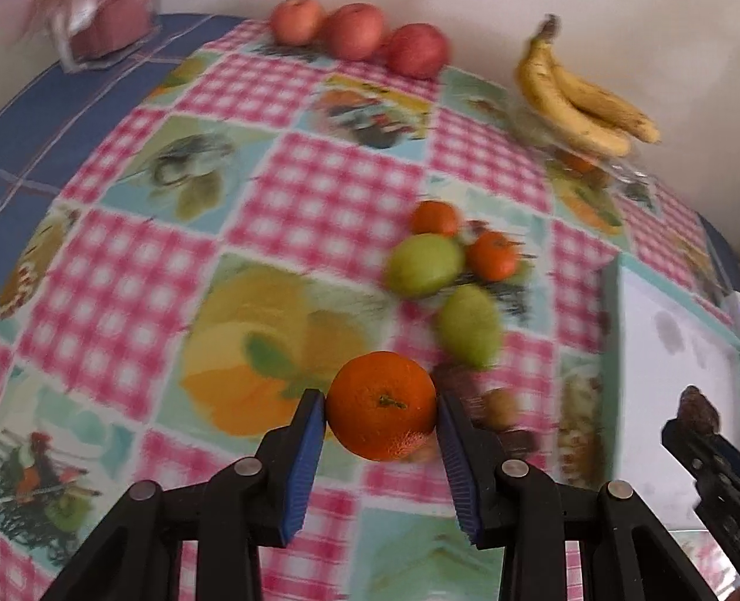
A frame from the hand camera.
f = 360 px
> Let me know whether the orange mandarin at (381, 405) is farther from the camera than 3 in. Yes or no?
Yes
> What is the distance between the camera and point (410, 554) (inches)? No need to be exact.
6 in
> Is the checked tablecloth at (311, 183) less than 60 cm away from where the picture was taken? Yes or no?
Yes
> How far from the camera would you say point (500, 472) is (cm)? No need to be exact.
7 cm
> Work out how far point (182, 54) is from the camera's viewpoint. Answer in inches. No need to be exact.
13 in
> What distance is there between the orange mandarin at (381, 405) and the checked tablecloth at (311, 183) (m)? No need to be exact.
0.20 m
